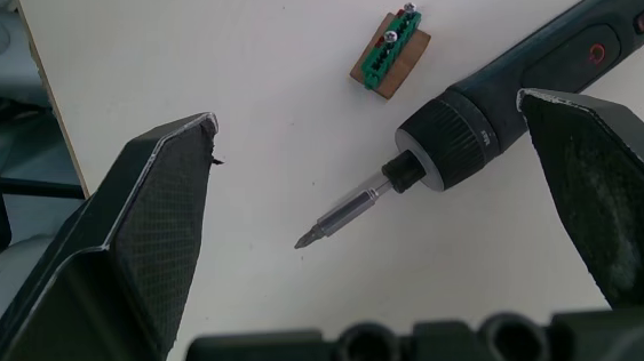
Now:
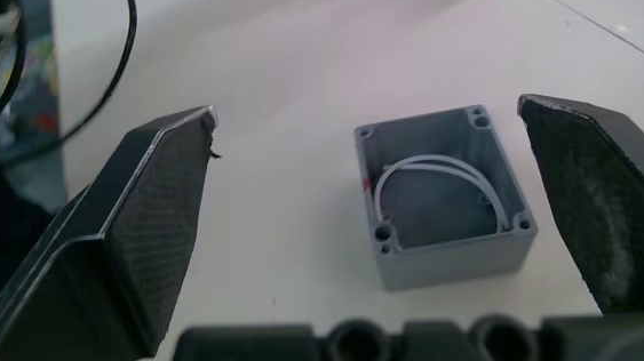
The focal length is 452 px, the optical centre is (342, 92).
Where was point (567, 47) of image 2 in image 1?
out of view
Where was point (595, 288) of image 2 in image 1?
on the gripper
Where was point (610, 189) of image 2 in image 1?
on the gripper
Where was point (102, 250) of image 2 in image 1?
on the gripper
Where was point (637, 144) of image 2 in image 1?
on the gripper
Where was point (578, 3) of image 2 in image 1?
out of view
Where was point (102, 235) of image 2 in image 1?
on the gripper
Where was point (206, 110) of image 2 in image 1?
on the gripper
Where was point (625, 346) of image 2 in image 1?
on the gripper
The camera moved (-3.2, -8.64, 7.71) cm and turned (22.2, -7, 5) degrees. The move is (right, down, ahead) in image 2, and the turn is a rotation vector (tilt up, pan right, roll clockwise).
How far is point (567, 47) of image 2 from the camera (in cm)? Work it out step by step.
Same point in image 1: out of view, so can't triangulate
Estimated depth ≈ 31.1 cm
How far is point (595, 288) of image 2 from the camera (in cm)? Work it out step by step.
Same point in image 1: it moves with the camera, so can't triangulate
Estimated depth ≈ 7.4 cm
